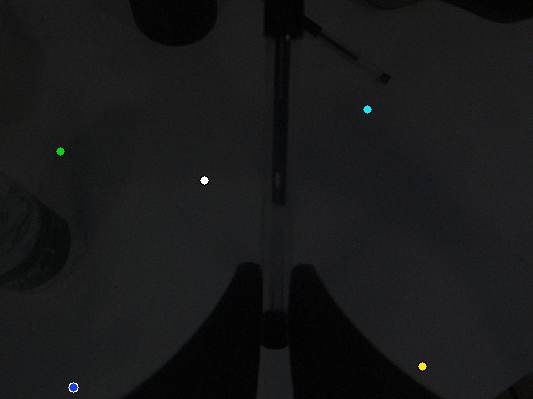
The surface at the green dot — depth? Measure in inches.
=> 14.3 inches
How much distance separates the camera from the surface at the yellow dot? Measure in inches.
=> 13.2 inches
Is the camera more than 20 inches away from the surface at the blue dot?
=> nope
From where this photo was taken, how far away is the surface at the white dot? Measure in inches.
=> 14.4 inches
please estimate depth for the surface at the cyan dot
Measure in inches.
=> 15.9 inches
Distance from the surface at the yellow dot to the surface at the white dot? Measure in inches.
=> 8.8 inches
